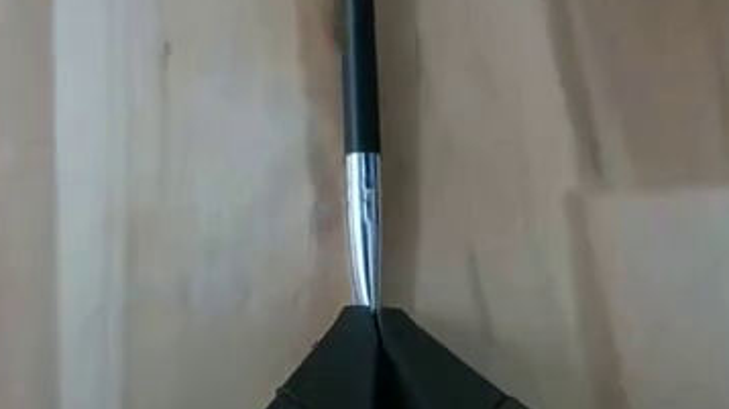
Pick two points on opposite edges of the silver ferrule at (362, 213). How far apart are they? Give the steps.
Real size ≈ 2.4 cm
Endpoints: (362, 153), (362, 306)
Size in the image = 306 - 153 = 153 px
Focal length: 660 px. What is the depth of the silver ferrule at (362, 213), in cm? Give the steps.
Distance from the camera = focal length × real size / size in the image = 660 × 2.4 / 153 = 10.4 cm
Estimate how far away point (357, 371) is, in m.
0.081
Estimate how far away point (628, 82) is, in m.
0.114
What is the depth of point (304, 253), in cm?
10.5
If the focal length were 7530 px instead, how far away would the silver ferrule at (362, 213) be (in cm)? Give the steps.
Distance from the camera = focal length × real size / size in the image = 7530 × 2.4 / 153 = 118.1 cm
